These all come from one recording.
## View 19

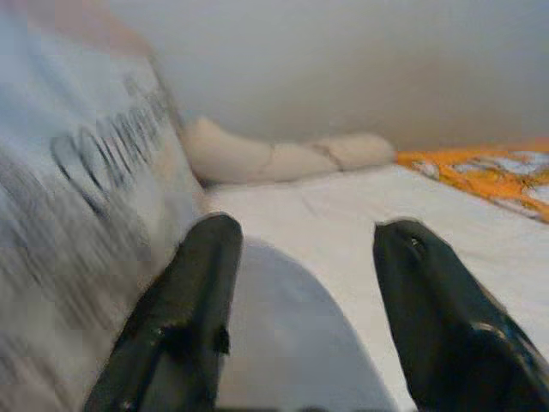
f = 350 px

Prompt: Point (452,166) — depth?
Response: 1.131 m.

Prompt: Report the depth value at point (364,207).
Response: 0.875 m.

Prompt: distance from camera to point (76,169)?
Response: 0.207 m.

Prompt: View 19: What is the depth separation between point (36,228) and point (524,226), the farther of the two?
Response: 0.614 m.

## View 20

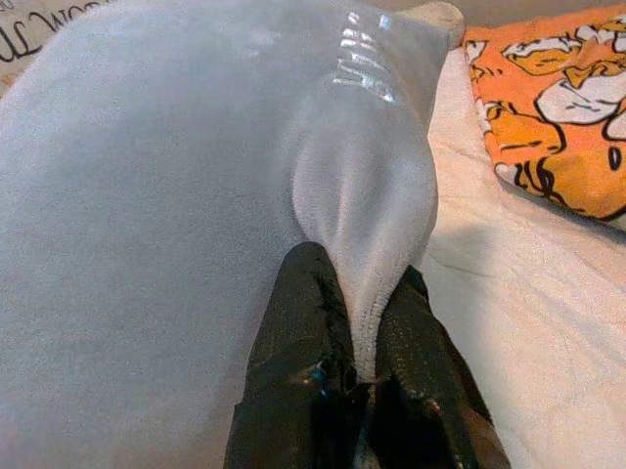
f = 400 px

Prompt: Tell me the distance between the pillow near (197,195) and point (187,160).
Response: 0.012 m.

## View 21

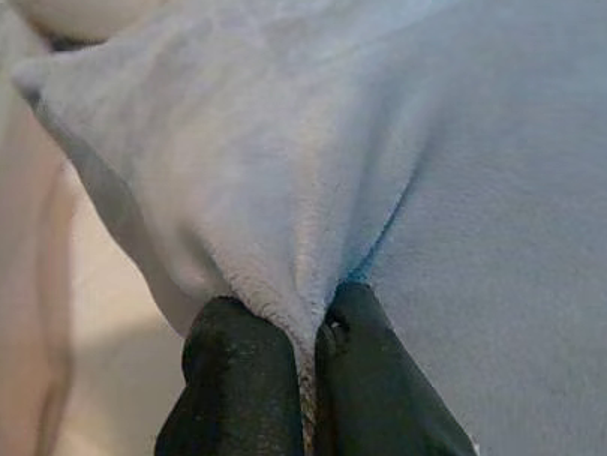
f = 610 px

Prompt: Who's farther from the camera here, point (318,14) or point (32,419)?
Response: Point (32,419).

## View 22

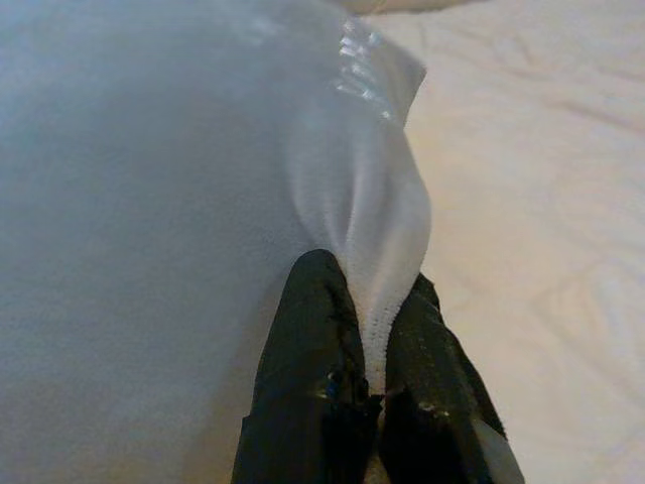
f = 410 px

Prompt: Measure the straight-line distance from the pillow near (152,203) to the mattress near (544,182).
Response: 0.370 m.

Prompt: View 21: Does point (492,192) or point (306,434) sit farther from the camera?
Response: Point (492,192).

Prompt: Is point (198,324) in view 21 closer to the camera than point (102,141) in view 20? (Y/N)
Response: Y.

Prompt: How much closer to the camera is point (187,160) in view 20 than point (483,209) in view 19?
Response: 0.733 m.

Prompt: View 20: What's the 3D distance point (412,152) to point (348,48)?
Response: 0.072 m.

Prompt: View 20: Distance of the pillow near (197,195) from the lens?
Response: 0.108 m.

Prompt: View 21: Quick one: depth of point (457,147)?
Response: 0.128 m.

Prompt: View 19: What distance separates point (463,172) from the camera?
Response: 1.082 m.

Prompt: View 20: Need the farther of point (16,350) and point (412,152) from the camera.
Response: Point (412,152).

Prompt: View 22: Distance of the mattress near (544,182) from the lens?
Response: 0.378 m.

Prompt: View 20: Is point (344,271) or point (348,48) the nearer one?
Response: Point (344,271).

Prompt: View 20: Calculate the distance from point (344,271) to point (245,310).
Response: 0.029 m.

